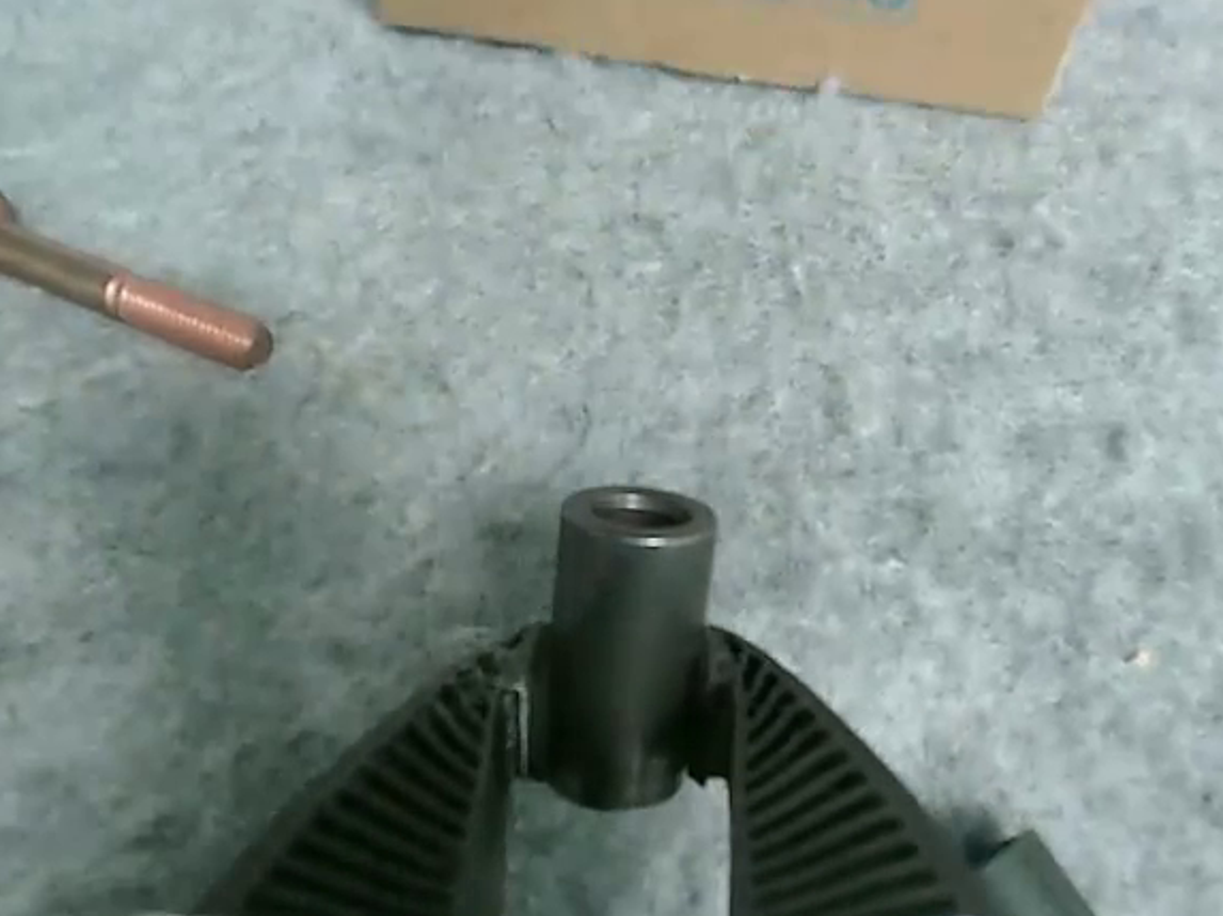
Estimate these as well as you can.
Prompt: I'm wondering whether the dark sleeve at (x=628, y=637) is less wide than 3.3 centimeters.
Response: Yes

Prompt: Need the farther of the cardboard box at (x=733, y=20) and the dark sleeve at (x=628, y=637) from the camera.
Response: The cardboard box

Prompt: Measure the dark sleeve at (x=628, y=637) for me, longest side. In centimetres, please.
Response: ~4 centimeters

